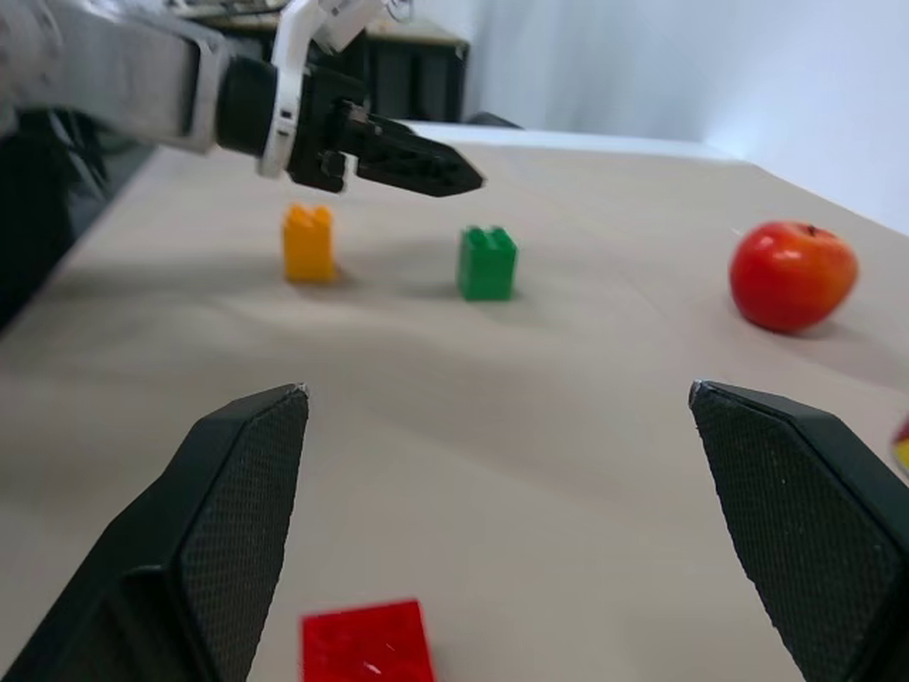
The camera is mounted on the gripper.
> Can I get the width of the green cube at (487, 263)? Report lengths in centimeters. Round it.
Somewhere near 4 cm.
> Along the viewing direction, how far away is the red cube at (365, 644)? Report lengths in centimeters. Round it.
14 cm.
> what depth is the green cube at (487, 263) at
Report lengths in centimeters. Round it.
Around 35 cm.
